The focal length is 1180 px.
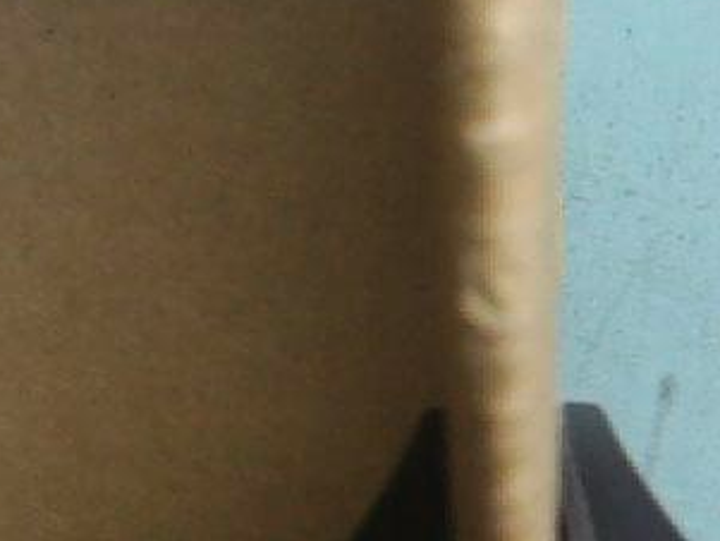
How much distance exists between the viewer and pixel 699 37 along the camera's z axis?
0.466 m

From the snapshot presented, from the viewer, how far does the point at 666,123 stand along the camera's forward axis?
1.498 ft

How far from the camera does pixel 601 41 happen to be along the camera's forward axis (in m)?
0.466

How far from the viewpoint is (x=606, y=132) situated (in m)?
0.456

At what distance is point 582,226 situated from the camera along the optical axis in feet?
1.462

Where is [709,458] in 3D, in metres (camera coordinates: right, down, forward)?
(0.126, 0.068, 0.423)

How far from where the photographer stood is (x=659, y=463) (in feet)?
1.387

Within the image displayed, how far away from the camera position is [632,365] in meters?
0.432

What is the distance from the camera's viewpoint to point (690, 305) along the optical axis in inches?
17.24

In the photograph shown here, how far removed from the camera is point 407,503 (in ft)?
0.324

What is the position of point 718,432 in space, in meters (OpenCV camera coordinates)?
(0.130, 0.059, 0.425)

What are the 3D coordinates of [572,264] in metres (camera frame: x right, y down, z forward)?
(0.080, -0.002, 0.442)
